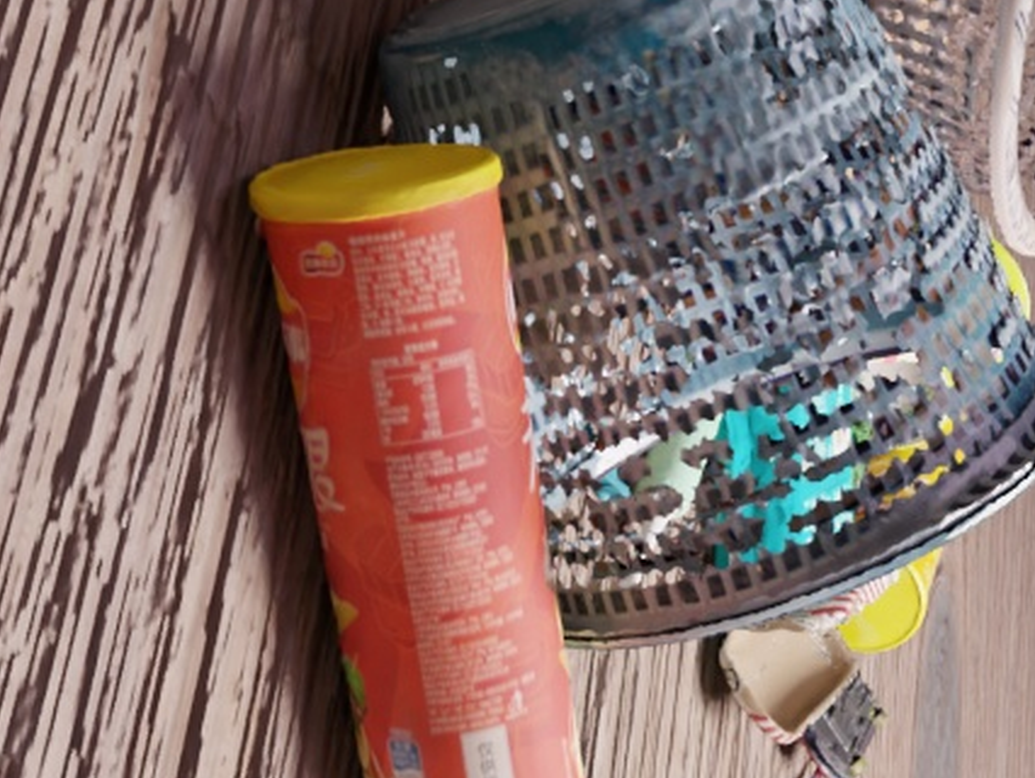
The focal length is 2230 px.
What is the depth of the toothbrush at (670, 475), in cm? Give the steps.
Edge pixels: (676, 424), (640, 563)
Actual size parallel to the image plane ≈ 6.3 cm
Size in pixels = √((676 − 640)² + (563 − 424)²) = 144 px
Distance = focal length × actual size ÷ size in pixels = 2230 × 6.3 ÷ 144 = 97.6 cm
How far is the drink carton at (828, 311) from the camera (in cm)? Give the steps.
Edge pixels: (760, 322), (912, 312)
Actual size parallel to the image plane ≈ 7.7 cm
Size in pixels = √((912 − 760)² + (322 − 312)²) = 152 px
Distance = focal length × actual size ÷ size in pixels = 2230 × 7.7 ÷ 152 = 113.0 cm
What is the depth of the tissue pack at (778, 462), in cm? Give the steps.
Edge pixels: (760, 403), (758, 560)
Actual size parallel to the image plane ≈ 7.8 cm
Size in pixels = √((760 − 758)² + (560 − 403)²) = 157 px
Distance = focal length × actual size ÷ size in pixels = 2230 × 7.8 ÷ 157 = 110.8 cm
